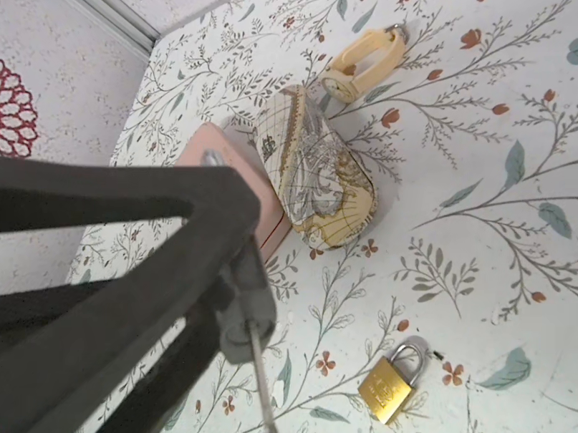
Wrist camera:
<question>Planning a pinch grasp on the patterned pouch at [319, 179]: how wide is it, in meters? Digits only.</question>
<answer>0.06</answer>
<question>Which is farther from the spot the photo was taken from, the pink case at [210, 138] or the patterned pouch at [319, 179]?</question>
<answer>pink case</answer>
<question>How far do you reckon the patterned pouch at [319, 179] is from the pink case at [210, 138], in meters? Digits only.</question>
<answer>0.16</answer>
